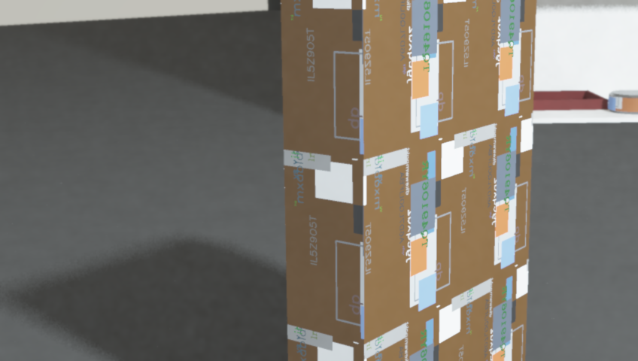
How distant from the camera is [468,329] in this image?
63.9 cm

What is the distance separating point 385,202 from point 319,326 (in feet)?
0.259

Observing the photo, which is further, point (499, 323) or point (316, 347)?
point (499, 323)

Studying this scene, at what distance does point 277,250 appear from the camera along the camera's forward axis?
1.031 meters

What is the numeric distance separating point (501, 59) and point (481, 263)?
0.129m

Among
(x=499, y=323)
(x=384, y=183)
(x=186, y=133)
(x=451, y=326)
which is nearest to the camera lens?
(x=384, y=183)

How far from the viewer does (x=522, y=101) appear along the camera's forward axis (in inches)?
26.04

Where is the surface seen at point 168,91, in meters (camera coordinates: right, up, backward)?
(-0.338, 0.201, -2.300)

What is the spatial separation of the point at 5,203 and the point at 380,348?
0.806 meters

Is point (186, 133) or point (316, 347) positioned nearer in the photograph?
point (316, 347)

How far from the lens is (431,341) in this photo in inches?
23.78

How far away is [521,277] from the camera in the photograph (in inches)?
27.26

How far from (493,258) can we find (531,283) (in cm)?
27.4

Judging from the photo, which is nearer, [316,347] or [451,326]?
[316,347]

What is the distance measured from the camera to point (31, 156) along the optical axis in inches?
60.80

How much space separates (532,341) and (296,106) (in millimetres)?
332

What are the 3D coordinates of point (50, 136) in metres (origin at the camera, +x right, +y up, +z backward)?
(-0.454, 0.074, -1.723)

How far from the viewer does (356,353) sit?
551 mm

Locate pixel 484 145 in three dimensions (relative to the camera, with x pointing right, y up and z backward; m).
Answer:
(0.102, 0.022, -0.628)

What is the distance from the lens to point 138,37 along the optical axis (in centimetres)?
396.3

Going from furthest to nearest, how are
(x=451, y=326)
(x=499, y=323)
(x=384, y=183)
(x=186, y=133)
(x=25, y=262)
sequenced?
1. (x=186, y=133)
2. (x=25, y=262)
3. (x=499, y=323)
4. (x=451, y=326)
5. (x=384, y=183)

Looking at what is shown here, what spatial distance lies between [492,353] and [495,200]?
0.104 meters

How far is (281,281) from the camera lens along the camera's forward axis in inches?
36.59
